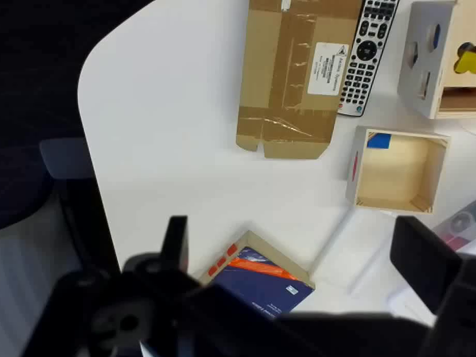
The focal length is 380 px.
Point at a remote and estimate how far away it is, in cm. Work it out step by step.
Pixel: (358, 88)
Edge pixels: (352, 52), (379, 59)
Size in pixels = sqrt((379 - 352)^2 + (59 - 52)^2) = 28 px
True size: about 4.4 cm
Distance = focal length * true size / size in pixels = 380 * 4.4 / 28 = 59.7 cm
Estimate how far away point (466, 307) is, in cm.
9.0
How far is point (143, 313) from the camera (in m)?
0.114
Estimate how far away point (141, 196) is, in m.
0.777
